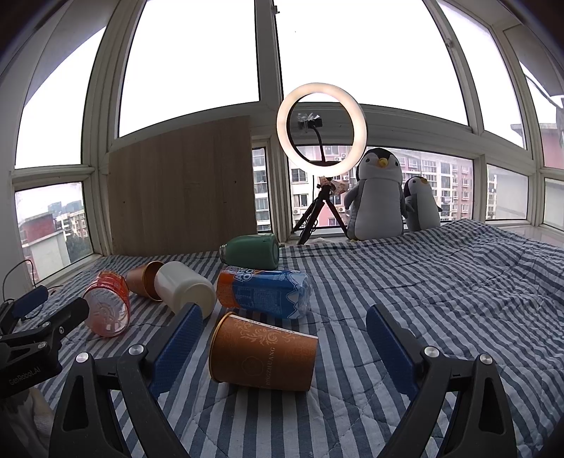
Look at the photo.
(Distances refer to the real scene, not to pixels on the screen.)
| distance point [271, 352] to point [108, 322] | 10 inches |
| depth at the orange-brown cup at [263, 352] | 6 inches |
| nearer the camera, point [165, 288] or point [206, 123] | point [165, 288] |
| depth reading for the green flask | 17 inches |
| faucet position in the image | not found |
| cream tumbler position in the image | [183, 287] |
